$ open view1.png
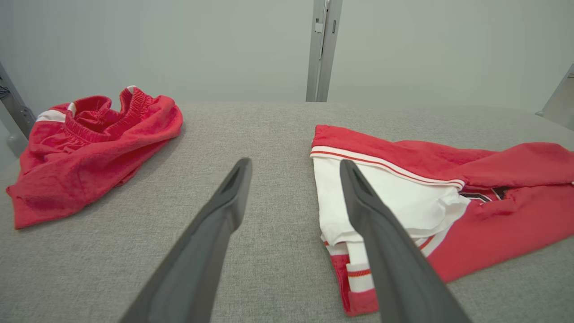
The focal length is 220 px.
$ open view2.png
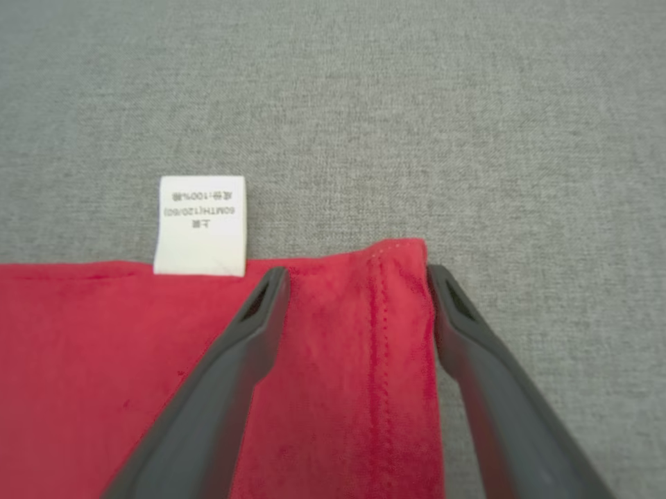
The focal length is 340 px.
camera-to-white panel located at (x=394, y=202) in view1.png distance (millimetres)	208
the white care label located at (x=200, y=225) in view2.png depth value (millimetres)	108
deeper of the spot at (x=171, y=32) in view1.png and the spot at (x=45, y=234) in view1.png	spot at (x=171, y=32) in view1.png
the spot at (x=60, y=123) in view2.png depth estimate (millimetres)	137
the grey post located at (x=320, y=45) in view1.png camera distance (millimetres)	675
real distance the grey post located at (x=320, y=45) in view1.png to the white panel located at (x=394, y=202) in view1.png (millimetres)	605
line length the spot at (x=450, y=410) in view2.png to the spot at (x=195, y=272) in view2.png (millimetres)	86
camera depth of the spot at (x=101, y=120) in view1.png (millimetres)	272
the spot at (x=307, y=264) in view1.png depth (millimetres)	184
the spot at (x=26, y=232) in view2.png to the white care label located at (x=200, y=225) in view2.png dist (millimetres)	68
